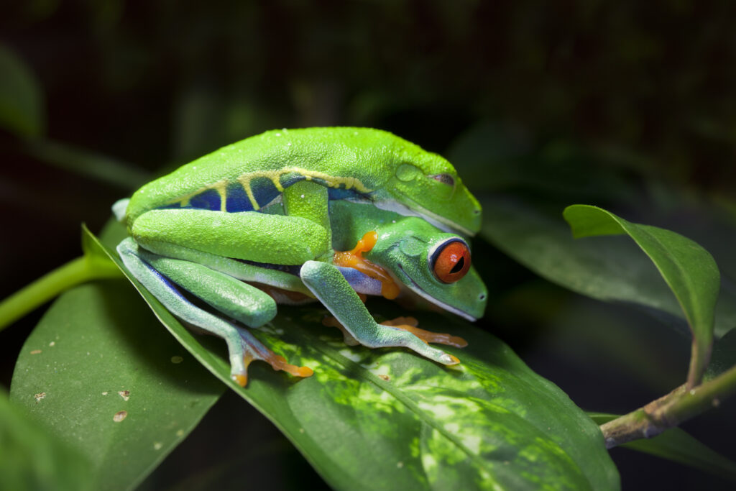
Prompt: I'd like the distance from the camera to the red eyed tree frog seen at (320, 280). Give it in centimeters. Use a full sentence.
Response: The red eyed tree frog seen at (320, 280) sits 10.9 cm from the camera.

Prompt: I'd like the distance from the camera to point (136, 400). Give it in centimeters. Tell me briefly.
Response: Point (136, 400) sits 10.0 cm from the camera.

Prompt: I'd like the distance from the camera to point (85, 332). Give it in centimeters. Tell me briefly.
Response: Point (85, 332) sits 11.3 cm from the camera.

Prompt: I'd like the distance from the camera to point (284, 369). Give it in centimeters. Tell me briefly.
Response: Point (284, 369) sits 10.2 cm from the camera.

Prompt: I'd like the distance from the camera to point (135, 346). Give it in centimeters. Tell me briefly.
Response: Point (135, 346) sits 10.9 cm from the camera.

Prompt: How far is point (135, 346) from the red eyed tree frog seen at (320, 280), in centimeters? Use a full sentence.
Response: The distance separating point (135, 346) and the red eyed tree frog seen at (320, 280) is roughly 2.9 cm.

